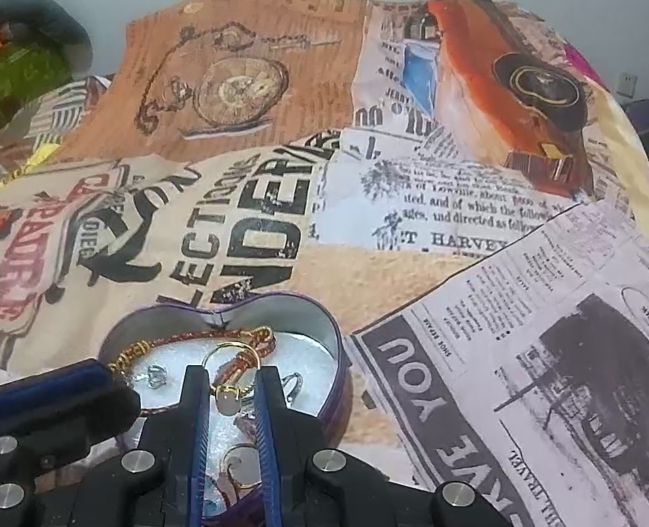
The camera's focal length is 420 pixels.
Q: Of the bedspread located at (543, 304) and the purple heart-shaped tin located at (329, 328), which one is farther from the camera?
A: The bedspread.
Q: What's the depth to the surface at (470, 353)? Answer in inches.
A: 7.3 inches.
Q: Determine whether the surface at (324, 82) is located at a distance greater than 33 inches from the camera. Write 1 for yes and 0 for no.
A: 0
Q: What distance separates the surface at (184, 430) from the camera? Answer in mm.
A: 84 millimetres.
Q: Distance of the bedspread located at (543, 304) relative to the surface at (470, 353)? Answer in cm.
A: 5.4 centimetres.
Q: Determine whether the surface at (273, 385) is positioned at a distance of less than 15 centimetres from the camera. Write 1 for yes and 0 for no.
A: 1
